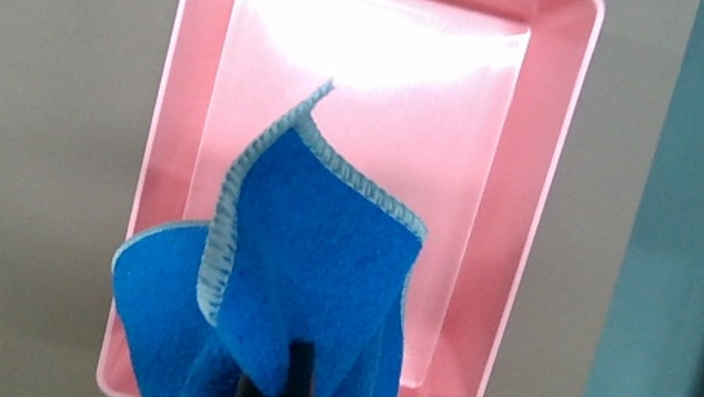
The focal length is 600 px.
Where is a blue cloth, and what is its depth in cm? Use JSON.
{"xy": [306, 251], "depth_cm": 14.5}
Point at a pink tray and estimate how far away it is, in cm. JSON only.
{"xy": [457, 53], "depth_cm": 44.1}
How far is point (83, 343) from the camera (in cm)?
48.3
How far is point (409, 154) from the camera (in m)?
0.451
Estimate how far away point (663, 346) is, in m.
1.201
